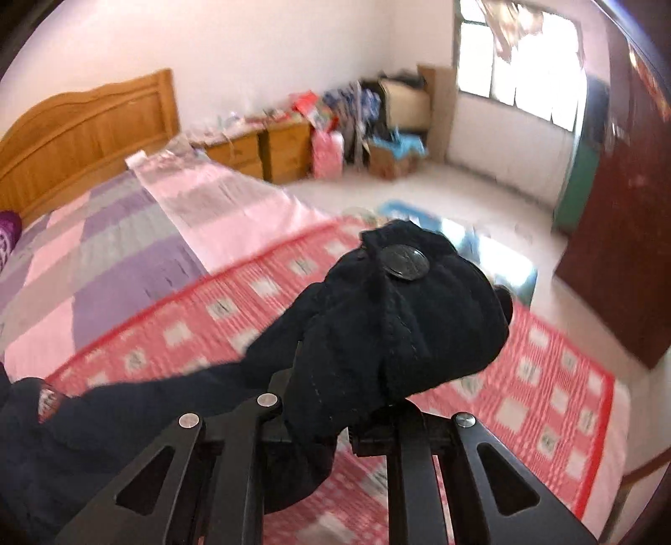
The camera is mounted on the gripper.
Query: distance pixel column 516, row 148 and pixel column 123, row 281
A: 10.5 m
B: 6.9 m
C: 2.9 m
D: 4.5 m
Result: C
Query: distance pixel column 209, row 109 and pixel column 209, row 352
A: 3.2 m
B: 1.8 m
Result: B
Query: distance pixel column 484, row 218 and pixel column 181, row 216
A: 0.9 m
B: 1.9 m
Result: B
Query: Checking: how far is pixel column 209, row 352 from my camera right now? Roughly is fine.
Result: 0.3 m
Query: Pixel column 209, row 109 is how far from the camera?
A: 2.7 m
B: 1.4 m
Result: B
Query: What margin of depth does pixel column 181, row 216 have over pixel column 123, row 281?
A: 0.1 m
B: 0.3 m
C: 0.2 m
Result: C
Query: How far is pixel column 516, row 148 from where the picture was taken?
A: 1.7 m
B: 5.3 m
C: 3.0 m
Result: A
